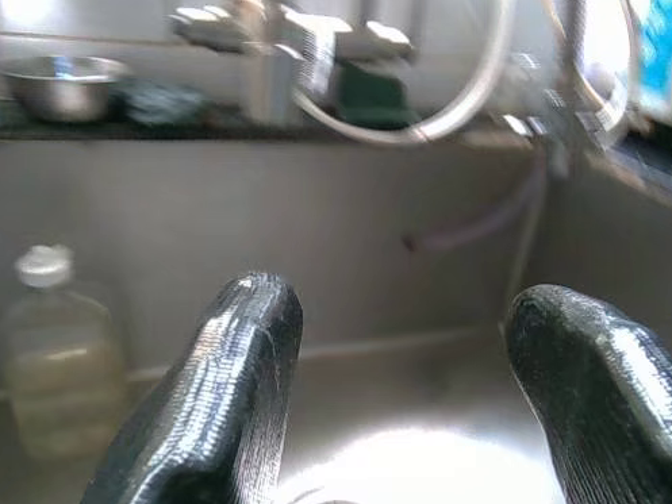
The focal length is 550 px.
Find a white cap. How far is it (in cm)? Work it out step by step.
Position in the image: (45, 266)
Edges: (43, 246), (43, 288)
Apparent span = 288 - 246 = 42 px
Actual span ≈ 2.8 cm
Distance = focal length · actual span / apparent span = 550 · 2.8 / 42 = 36.7 cm
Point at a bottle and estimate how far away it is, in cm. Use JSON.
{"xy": [62, 353], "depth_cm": 37.8}
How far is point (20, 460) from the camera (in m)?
0.406
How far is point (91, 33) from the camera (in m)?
0.390
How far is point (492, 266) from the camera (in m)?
0.579
